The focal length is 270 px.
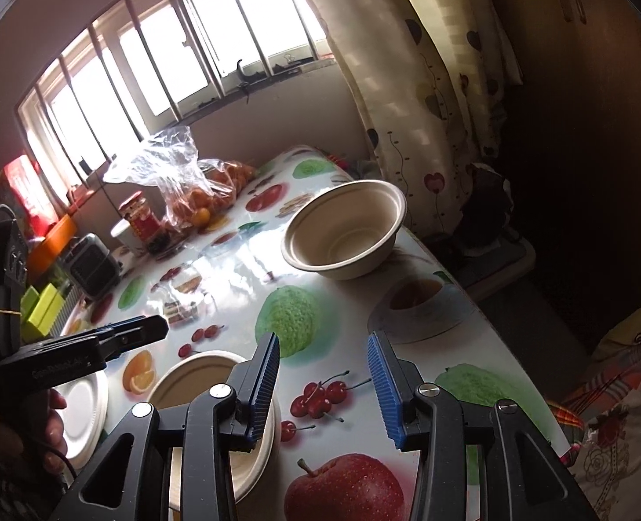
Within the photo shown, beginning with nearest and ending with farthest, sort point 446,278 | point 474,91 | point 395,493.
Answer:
point 395,493, point 446,278, point 474,91

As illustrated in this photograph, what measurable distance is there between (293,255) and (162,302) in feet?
0.829

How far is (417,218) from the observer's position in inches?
20.25

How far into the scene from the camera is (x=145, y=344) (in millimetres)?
154

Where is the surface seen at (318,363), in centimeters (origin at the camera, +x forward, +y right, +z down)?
(21.4, -0.2, 8.5)

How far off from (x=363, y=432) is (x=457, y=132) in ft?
1.805

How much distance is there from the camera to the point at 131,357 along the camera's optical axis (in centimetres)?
29.8

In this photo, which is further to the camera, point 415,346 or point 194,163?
point 194,163

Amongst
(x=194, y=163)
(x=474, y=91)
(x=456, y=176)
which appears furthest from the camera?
(x=474, y=91)

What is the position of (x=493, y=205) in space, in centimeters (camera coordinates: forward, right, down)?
(55.3, 42.1, -13.8)

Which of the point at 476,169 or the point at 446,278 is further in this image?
the point at 476,169

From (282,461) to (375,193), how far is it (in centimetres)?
26.5

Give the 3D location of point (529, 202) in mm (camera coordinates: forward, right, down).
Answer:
(669, 671, -193)

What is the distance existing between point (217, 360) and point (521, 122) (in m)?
0.915

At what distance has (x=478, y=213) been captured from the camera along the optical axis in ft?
1.845

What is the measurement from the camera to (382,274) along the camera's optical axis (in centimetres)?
25.6

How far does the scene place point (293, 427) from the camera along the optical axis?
0.586 ft

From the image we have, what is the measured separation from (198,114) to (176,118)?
0.225ft

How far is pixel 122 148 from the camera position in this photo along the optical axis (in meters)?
0.617

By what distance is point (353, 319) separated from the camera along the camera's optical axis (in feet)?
0.765

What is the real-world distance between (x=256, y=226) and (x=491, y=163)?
768 millimetres

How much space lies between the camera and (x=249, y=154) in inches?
27.28

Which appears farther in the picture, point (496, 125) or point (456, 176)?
point (496, 125)
